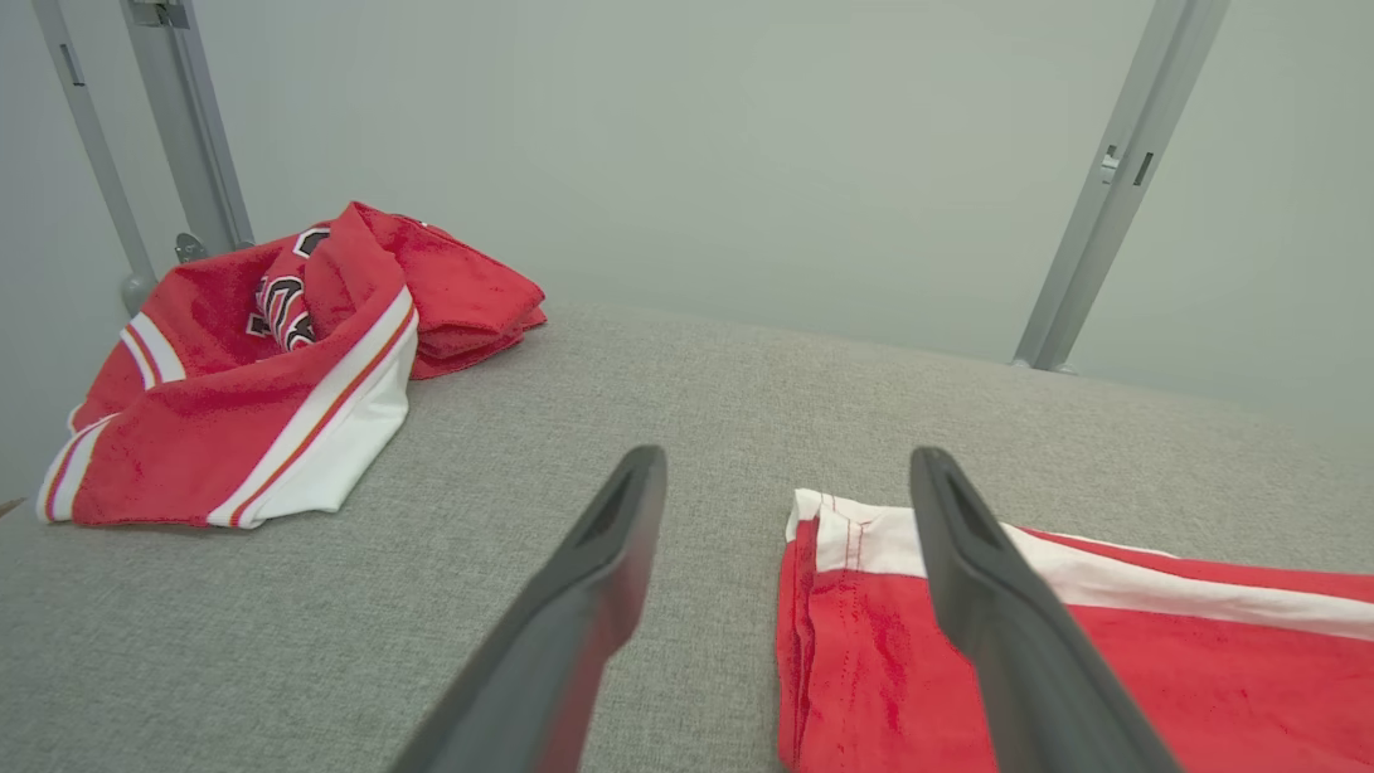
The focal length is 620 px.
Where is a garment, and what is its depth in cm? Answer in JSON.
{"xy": [241, 413], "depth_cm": 26.6}
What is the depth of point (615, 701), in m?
0.201
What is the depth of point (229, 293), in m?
0.324
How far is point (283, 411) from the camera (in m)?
0.274
